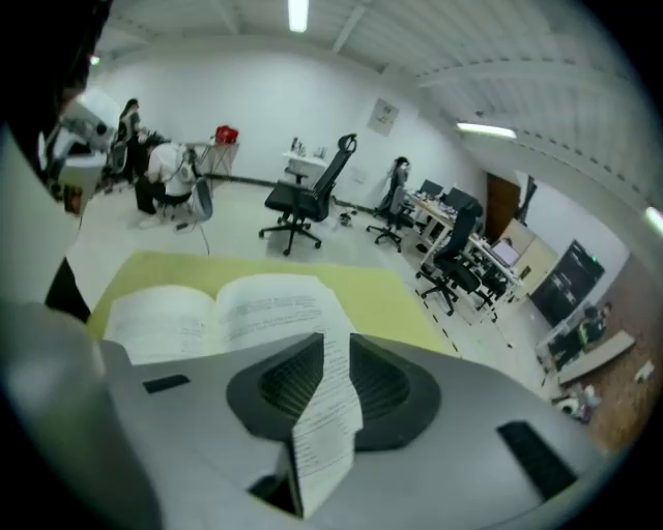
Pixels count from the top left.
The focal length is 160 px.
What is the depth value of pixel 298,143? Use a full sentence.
In camera coordinates, pixel 298,143 has a depth of 2.36 m.
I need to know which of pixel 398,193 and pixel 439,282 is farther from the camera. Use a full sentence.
In terms of distance to the camera, between pixel 398,193 and pixel 439,282 the larger belongs to pixel 398,193.
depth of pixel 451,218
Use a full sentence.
The picture puts pixel 451,218 at a depth of 2.03 m.
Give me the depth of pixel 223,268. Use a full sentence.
In camera coordinates, pixel 223,268 has a depth of 0.25 m.
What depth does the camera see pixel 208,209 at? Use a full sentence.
Pixel 208,209 appears at a camera distance of 1.51 m.
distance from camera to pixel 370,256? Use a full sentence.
Pixel 370,256 lies at roughly 1.98 m from the camera.
